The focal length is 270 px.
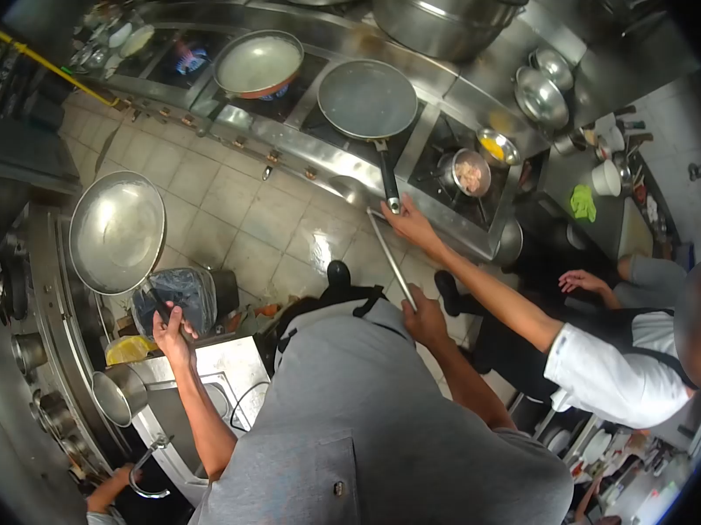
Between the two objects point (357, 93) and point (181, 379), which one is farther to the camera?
point (357, 93)

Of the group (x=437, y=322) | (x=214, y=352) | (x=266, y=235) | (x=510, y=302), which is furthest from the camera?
(x=266, y=235)

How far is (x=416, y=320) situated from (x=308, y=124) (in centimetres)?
62.6

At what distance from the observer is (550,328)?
381 mm

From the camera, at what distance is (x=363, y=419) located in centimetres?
22.1

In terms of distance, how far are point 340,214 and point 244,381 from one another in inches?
41.57

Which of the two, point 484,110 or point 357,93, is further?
point 484,110

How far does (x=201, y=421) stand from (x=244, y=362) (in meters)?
0.262

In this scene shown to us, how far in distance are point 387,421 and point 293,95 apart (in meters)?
0.857

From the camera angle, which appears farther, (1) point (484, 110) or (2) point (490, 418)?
(1) point (484, 110)

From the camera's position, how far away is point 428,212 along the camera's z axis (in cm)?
76.0

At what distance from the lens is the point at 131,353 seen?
86.7cm

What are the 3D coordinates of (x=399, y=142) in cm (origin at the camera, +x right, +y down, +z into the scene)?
(14.8, -35.6, 73.6)

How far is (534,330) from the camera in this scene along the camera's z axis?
400 mm

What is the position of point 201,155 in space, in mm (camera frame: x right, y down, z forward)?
(-957, -698, 1455)

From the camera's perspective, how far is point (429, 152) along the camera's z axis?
74.7 centimetres

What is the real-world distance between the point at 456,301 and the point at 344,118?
1166 millimetres

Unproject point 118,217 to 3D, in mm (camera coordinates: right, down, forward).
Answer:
(-576, -113, 479)

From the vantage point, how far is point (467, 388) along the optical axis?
412mm

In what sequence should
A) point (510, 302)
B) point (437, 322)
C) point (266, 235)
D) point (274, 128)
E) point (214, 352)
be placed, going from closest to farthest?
point (510, 302), point (437, 322), point (214, 352), point (274, 128), point (266, 235)

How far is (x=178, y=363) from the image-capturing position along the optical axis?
390mm

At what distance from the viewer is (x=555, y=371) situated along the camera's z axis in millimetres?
359

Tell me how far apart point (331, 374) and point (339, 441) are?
4.66 inches
